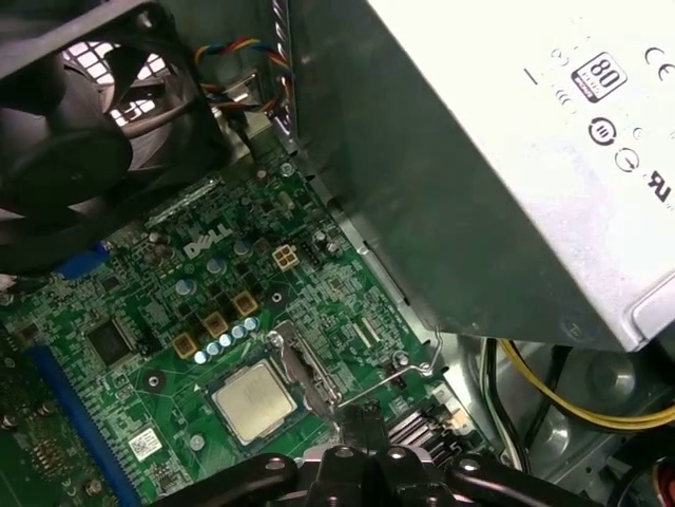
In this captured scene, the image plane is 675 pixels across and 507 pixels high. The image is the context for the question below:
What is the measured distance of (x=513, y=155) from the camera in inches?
3.54

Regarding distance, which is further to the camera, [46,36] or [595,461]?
[595,461]

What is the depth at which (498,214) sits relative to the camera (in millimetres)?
99

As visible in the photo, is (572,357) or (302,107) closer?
(302,107)

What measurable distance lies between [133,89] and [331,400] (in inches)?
6.48

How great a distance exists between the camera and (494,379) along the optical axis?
21.2 cm

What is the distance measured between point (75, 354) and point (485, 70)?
0.224 metres

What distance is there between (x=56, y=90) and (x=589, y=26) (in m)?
0.137

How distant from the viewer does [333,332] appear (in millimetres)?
221

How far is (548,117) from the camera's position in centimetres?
9.2

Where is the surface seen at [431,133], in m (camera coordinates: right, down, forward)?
(0.023, -0.031, 0.103)

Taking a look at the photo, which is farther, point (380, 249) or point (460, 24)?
point (380, 249)

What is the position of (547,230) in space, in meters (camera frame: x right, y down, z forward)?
(0.045, -0.006, 0.088)

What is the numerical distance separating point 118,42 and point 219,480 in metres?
0.103

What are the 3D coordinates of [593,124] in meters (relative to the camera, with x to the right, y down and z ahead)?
(0.057, -0.030, 0.092)

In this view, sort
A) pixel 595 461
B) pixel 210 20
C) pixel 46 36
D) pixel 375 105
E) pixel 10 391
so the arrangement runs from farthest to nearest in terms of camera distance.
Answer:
pixel 595 461 > pixel 10 391 > pixel 210 20 > pixel 375 105 > pixel 46 36

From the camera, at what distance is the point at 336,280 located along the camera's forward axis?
0.735ft

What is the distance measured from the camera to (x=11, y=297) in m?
0.211

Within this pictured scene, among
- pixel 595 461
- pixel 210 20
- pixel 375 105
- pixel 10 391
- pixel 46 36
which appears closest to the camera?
pixel 46 36

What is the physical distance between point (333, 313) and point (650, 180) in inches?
6.16

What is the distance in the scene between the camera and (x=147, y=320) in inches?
8.49

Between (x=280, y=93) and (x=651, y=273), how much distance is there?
0.502 ft

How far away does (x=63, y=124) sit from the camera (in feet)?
0.377
